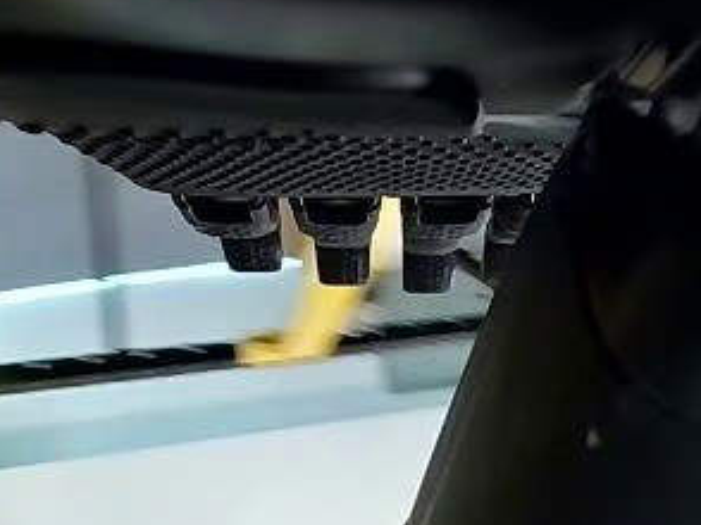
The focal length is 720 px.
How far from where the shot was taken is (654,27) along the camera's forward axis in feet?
0.185

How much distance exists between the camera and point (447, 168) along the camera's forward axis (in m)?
0.086

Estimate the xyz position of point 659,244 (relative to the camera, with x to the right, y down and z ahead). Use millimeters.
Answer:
(26, -1, 59)

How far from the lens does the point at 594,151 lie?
0.207ft

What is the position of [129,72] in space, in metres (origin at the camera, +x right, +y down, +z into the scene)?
(-0.018, -0.016, 0.064)

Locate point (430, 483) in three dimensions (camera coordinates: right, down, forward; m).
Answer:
(0.010, 0.027, 0.084)

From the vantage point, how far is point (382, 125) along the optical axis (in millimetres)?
68

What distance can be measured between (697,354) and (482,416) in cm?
2.4

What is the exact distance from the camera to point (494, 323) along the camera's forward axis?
7.4 centimetres

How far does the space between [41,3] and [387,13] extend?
0.089ft

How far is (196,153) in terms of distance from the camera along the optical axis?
8.0cm

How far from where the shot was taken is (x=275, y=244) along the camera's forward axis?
0.161m

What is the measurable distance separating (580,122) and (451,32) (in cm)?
1.8

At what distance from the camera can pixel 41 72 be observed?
0.210 ft

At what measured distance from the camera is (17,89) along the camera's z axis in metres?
0.065
